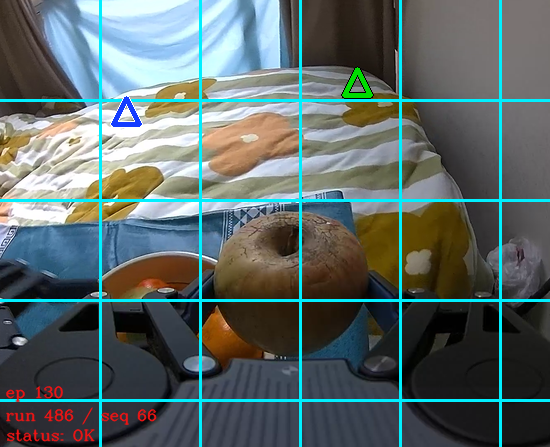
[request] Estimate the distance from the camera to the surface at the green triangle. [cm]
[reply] ~103.8 cm
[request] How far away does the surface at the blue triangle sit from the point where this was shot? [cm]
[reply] ~110.2 cm
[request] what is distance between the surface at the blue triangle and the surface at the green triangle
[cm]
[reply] ~93.2 cm
